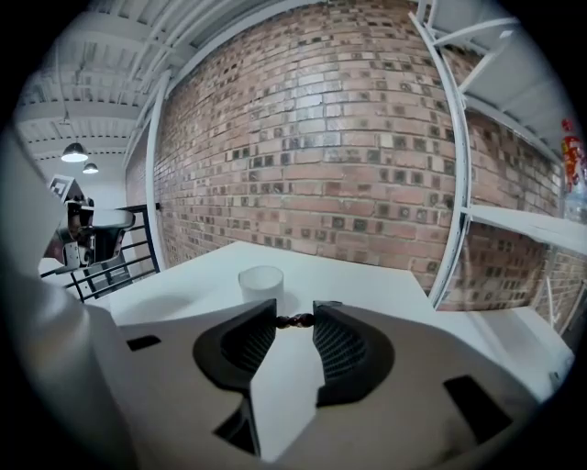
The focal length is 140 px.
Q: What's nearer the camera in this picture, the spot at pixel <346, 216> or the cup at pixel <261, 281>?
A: cup at pixel <261, 281>
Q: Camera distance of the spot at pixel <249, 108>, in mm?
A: 538
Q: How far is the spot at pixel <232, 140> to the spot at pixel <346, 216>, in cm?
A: 68.5
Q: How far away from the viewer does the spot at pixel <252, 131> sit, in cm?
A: 56.2
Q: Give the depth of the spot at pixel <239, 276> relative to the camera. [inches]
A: 10.1
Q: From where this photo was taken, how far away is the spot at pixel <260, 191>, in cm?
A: 61.5
